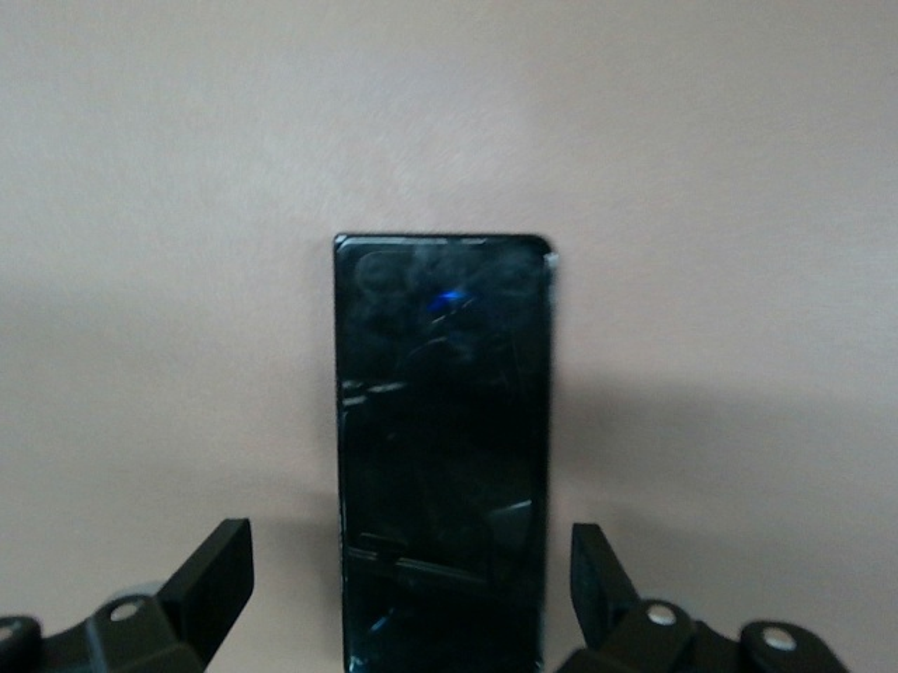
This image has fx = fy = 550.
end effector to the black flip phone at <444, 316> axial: 0.024 m
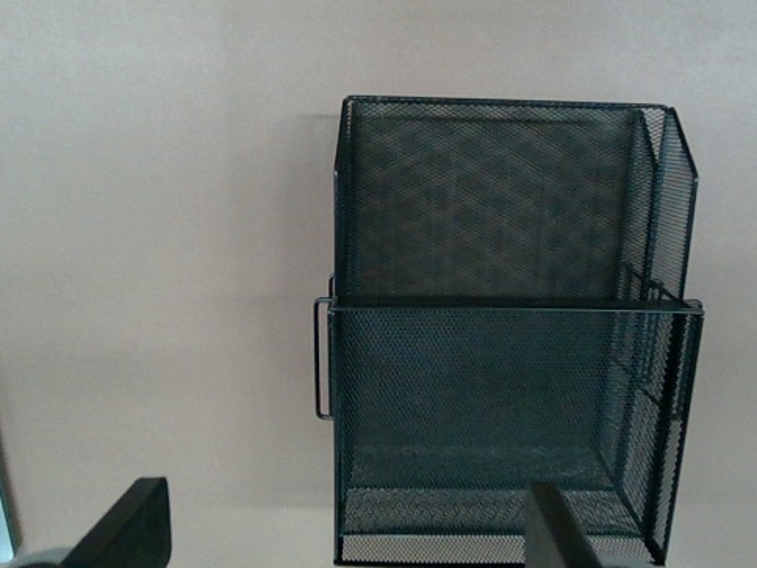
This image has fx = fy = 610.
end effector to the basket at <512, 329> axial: 0.386 m
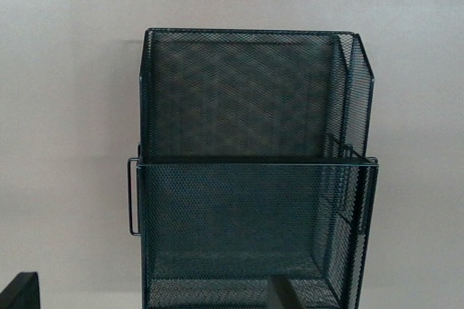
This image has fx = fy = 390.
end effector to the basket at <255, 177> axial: 0.385 m
